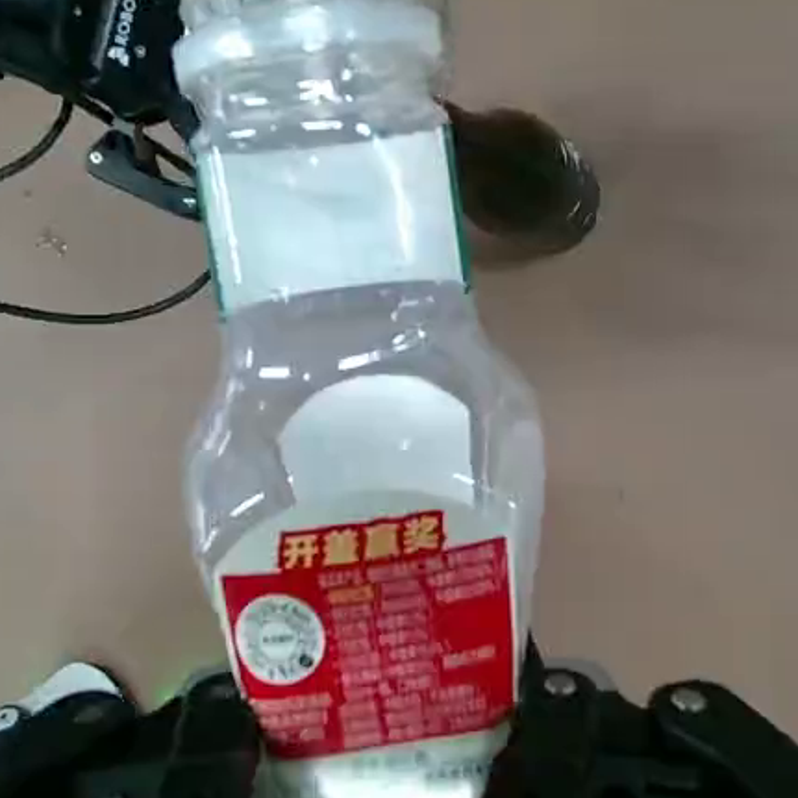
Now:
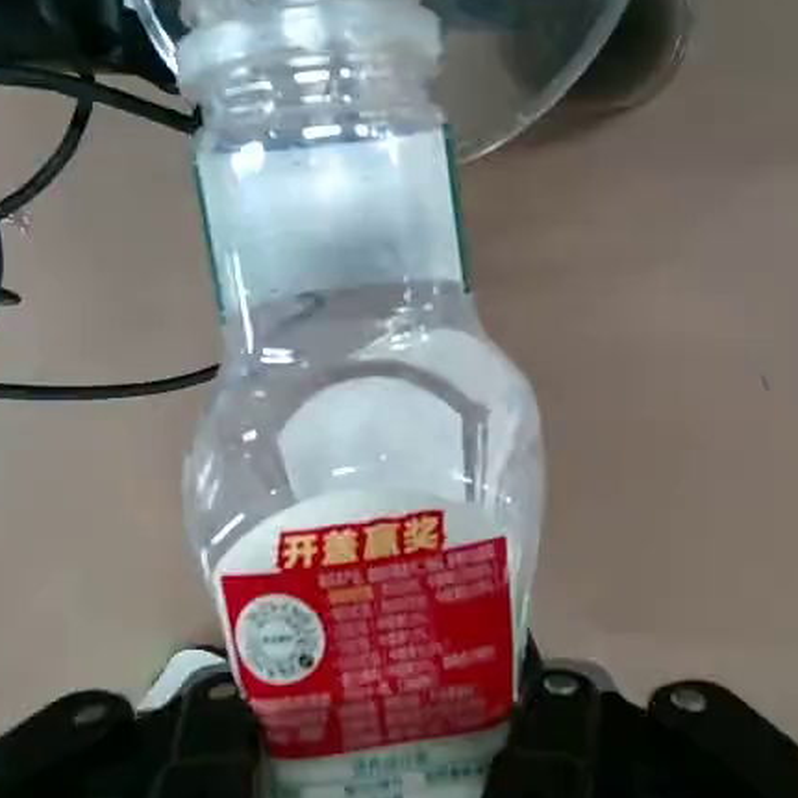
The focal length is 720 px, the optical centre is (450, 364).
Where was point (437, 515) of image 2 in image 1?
moved
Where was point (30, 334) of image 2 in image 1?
[31, 338]
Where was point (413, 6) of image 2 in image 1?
moved
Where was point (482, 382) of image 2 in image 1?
moved
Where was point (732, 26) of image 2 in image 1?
[629, 212]
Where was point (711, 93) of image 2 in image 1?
[608, 256]
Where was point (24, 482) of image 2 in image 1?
out of view
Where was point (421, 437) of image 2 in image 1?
moved
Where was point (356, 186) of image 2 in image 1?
moved
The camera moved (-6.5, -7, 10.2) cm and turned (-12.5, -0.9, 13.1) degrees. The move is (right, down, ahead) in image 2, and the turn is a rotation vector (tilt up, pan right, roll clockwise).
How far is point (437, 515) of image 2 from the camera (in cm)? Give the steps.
Same point in image 1: it moved, so can't triangulate
Depth by eye ≈ 9.9 cm
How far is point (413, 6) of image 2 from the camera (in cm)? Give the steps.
Same point in image 1: it moved, so can't triangulate
Depth by eye ≈ 10.3 cm
